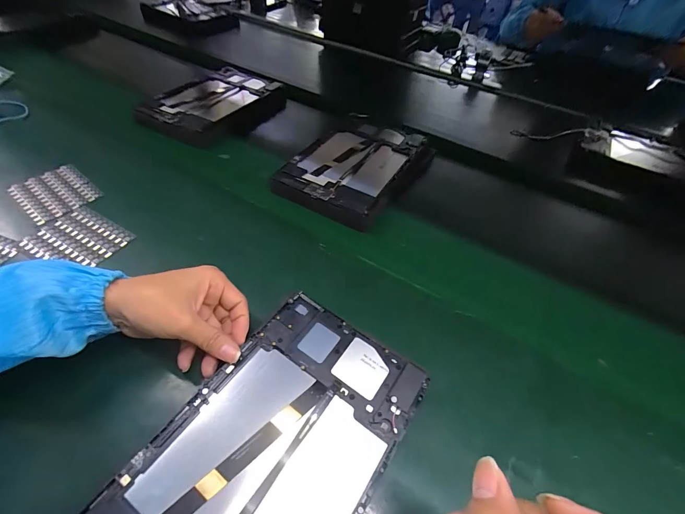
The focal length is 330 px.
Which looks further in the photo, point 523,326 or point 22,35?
point 22,35

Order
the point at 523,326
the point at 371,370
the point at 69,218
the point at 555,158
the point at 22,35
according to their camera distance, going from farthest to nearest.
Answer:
the point at 22,35
the point at 555,158
the point at 69,218
the point at 523,326
the point at 371,370

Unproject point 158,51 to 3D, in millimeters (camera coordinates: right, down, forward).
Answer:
(-444, -497, 799)

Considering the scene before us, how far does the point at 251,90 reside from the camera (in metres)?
0.619

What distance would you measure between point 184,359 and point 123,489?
0.094 meters

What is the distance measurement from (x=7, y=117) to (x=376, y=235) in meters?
0.642

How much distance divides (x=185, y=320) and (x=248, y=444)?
107 millimetres

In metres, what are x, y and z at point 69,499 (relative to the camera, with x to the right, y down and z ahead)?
(-0.200, 0.177, 0.242)

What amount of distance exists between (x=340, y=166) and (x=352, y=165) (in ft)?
0.062

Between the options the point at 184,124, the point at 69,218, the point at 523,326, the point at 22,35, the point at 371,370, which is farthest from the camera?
the point at 22,35

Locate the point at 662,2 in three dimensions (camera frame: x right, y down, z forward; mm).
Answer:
(840, -669, 868)

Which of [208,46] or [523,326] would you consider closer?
[523,326]

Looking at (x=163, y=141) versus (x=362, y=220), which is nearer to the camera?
(x=362, y=220)

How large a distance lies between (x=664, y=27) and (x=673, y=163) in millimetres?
610

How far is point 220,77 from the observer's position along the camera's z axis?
665mm

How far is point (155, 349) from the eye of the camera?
0.993 feet

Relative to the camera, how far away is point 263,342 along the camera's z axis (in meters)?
0.293

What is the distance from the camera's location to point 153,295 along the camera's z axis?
0.860ft

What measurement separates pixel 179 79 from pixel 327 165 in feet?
1.838

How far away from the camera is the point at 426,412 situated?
0.289 m

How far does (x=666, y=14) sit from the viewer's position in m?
0.871

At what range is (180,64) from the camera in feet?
2.507

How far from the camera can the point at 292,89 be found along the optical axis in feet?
2.186
